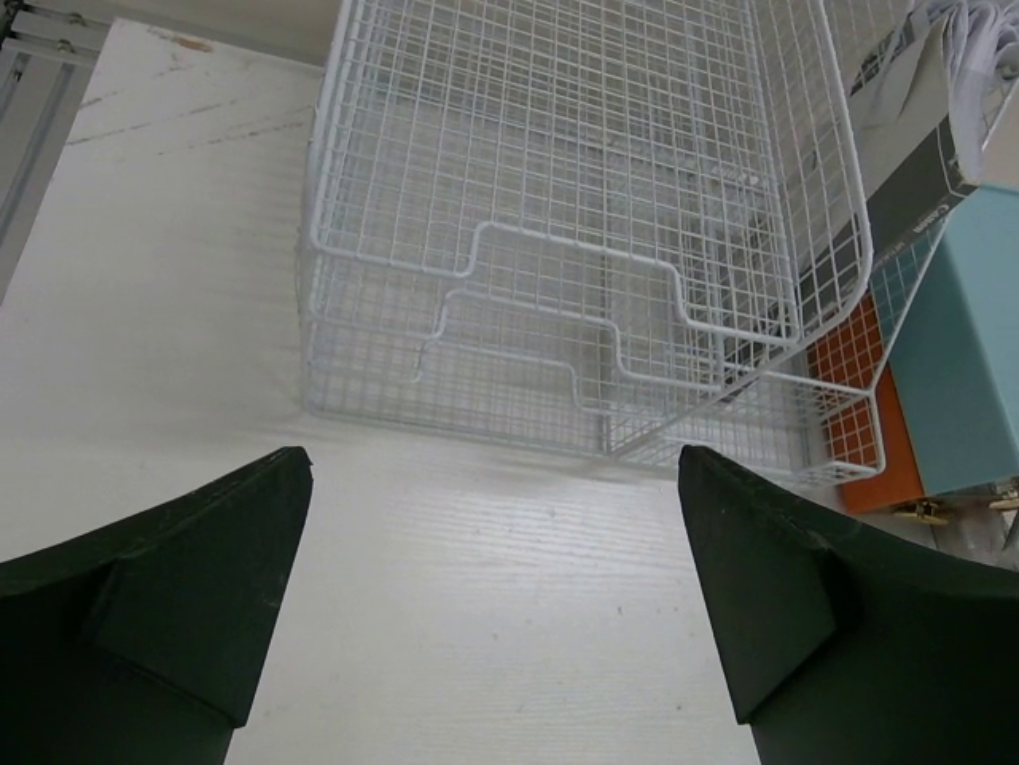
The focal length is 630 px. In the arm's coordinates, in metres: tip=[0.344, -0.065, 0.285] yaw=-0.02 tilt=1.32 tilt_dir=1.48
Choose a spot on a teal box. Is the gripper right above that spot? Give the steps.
Teal box: pixel (957, 349)
Going straight down, the gripper lands at: (384, 590)
Error right in the picture ~ 0.359 m
Error up in the picture ~ 0.151 m
Picture right, in the arm's axes = (cos(yaw), sin(yaw)) = (cos(-0.02), sin(-0.02)) = (1.000, -0.020)
Picture up, in the arm's axes = (-sin(yaw), cos(yaw)) = (0.020, 1.000)
Move = error right * picture right + error up * picture up = 0.359 * (1.000, -0.020) + 0.151 * (0.020, 1.000) = (0.362, 0.144) m
Goal = tip + move = (0.344, -0.065) + (0.362, 0.144) = (0.706, 0.079) m
Length of the move = sqrt(0.362**2 + 0.144**2) = 0.390 m
Lined up (within 0.02 m)? 0.390 >= 0.02, so no
